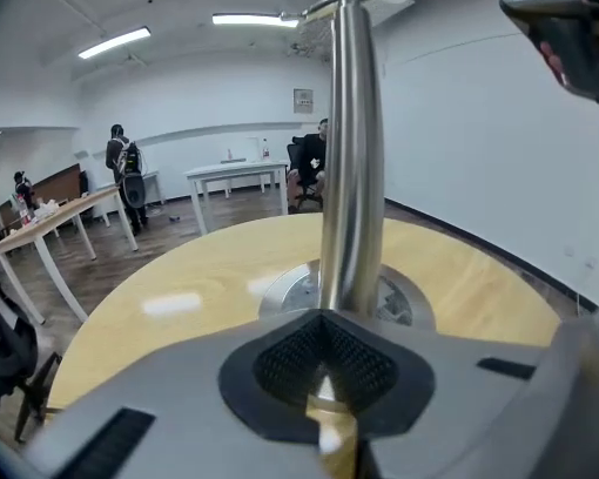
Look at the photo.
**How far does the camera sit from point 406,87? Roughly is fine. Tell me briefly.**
Point 406,87 appears at a camera distance of 1.7 m.

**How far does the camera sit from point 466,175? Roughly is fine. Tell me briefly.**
Point 466,175 appears at a camera distance of 1.4 m.

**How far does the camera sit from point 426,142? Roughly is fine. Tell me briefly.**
Point 426,142 appears at a camera distance of 1.7 m.

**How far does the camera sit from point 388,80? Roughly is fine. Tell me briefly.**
Point 388,80 appears at a camera distance of 1.9 m.

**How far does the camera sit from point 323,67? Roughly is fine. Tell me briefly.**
Point 323,67 appears at a camera distance of 3.0 m.

